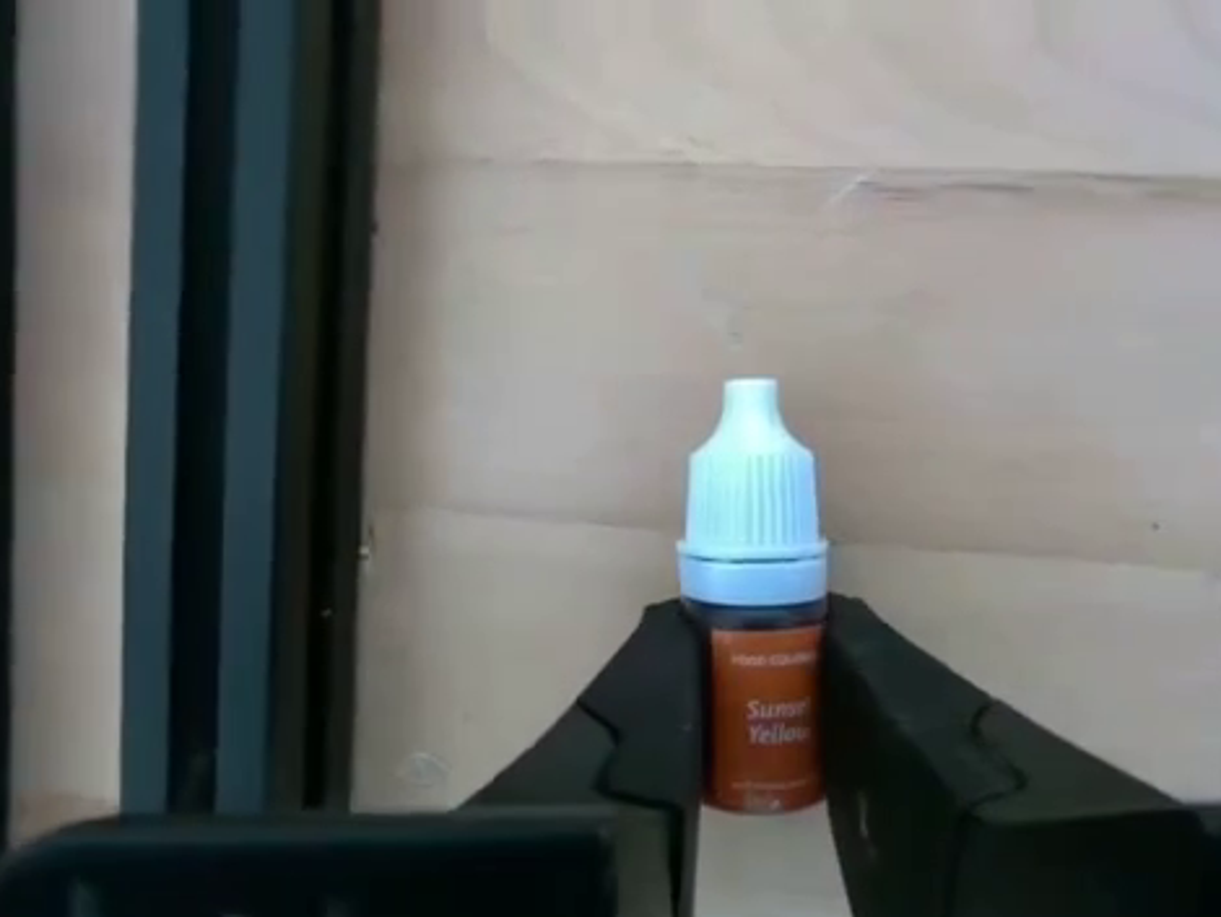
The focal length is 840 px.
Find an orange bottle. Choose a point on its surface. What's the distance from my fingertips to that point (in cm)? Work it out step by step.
Where the fingertips would meet: pixel (745, 623), depth: about 11.0 cm
Orange bottle: pixel (754, 546), depth: about 8.8 cm
Ahead = object depth - fingertip depth = 8.8 - 11.0 = -2.2 cm
Right of the fingertips: about -0.1 cm
Down from the fingertips: about -1.2 cm
Total distance = sqrt(ahead^2 + right^2 + down^2) = sqrt((-2.2)^2 + (-0.1)^2 + (-1.2)^2) = 2.5 cm
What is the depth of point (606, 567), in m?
0.101
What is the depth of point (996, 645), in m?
0.096
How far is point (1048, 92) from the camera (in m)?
0.089
